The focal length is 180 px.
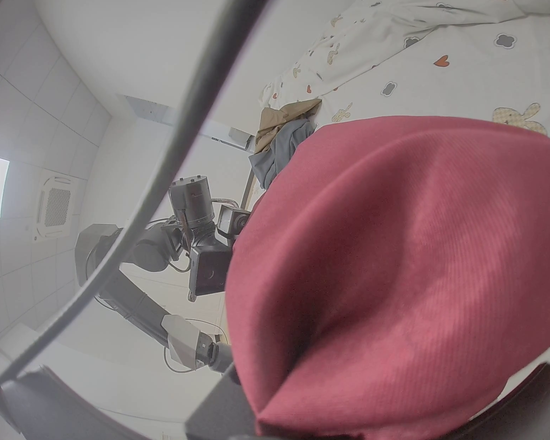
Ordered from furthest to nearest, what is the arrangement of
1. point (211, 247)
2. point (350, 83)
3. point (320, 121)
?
point (320, 121), point (350, 83), point (211, 247)

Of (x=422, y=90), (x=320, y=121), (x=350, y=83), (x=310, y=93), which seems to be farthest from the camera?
(x=310, y=93)

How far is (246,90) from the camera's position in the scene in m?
1.434

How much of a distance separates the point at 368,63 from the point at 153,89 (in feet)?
7.437

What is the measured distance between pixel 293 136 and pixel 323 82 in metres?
0.304

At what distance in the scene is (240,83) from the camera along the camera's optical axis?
1349 millimetres

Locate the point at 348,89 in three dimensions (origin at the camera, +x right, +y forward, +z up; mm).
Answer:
(230, 498, 430)

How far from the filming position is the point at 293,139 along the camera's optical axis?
0.638m

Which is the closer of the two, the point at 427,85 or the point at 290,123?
the point at 427,85

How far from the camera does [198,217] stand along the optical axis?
243 mm

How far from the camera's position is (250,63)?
3.606 feet

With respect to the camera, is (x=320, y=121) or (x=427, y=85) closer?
(x=427, y=85)

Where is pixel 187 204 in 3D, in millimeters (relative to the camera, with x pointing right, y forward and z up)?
(-116, 233, 21)

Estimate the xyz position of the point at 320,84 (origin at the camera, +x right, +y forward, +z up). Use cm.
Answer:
(18.8, 68.2, 59.7)

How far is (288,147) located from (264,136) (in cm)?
17.6

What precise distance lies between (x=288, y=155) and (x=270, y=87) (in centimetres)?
86.4

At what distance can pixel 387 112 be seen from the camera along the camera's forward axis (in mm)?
326

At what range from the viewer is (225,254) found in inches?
7.63

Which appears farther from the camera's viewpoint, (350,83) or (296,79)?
(296,79)

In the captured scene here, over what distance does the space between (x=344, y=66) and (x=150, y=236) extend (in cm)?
71.5

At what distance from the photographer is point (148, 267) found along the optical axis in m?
0.253

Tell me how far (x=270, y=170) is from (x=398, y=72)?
21.43 inches

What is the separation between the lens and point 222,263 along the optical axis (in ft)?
0.632
